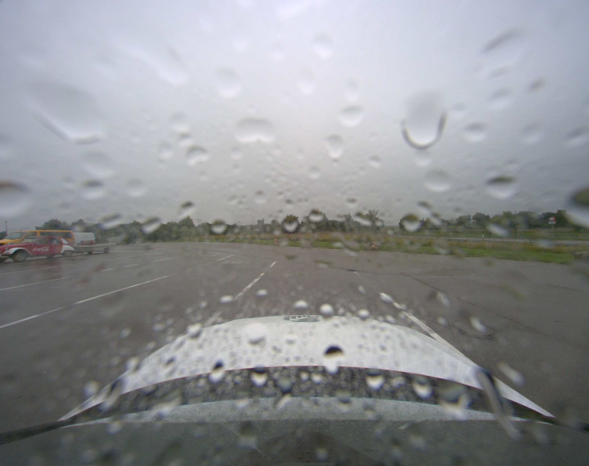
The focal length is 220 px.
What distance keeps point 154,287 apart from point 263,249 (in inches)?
521

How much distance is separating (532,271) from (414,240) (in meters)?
9.28

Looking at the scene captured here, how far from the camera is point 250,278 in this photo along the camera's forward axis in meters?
7.76

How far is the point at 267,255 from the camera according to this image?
1471cm

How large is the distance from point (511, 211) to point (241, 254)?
96.7m

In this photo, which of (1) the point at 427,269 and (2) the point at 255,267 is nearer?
(1) the point at 427,269

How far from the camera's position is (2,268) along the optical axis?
40.9 ft

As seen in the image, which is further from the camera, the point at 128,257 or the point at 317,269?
the point at 128,257

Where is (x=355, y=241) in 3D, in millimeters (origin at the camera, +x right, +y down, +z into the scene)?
(5004, 843, 19549)

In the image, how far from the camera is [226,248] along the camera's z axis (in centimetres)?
2172

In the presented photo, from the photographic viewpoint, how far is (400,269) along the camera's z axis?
336 inches

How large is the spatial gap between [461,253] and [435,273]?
5509 mm

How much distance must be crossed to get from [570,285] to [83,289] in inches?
508

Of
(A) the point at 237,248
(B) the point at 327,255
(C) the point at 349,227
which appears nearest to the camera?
(B) the point at 327,255

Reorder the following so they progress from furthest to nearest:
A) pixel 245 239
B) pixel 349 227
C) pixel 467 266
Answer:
pixel 349 227 > pixel 245 239 > pixel 467 266

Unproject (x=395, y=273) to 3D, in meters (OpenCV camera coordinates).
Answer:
(3.42, 1.46, 7.75)

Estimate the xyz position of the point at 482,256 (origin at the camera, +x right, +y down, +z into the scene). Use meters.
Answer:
(8.93, 1.18, 10.68)

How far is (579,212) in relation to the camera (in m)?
60.5

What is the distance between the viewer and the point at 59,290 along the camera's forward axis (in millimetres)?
6166

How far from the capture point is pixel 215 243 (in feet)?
102

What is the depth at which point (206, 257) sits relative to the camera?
47.6ft

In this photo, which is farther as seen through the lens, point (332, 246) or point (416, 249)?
point (332, 246)

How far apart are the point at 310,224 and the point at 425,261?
4560 centimetres
